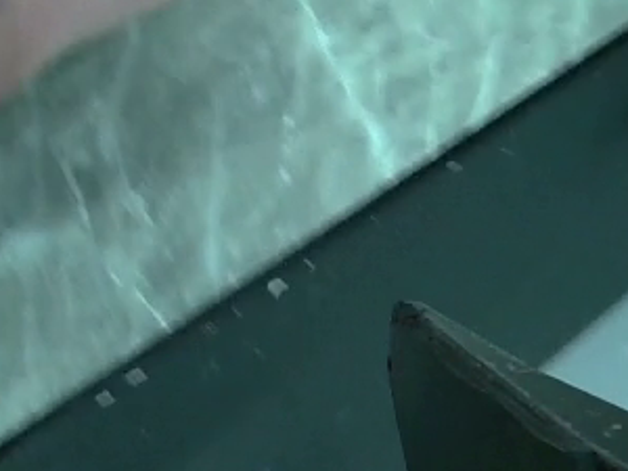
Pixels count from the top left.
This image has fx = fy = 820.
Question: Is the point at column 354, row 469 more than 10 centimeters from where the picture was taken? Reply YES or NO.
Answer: YES.

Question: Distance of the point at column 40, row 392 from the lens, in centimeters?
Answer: 21.9 centimeters.

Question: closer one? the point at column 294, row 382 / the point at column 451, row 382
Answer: The point at column 451, row 382.

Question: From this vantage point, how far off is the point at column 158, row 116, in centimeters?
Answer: 21.5 centimeters.

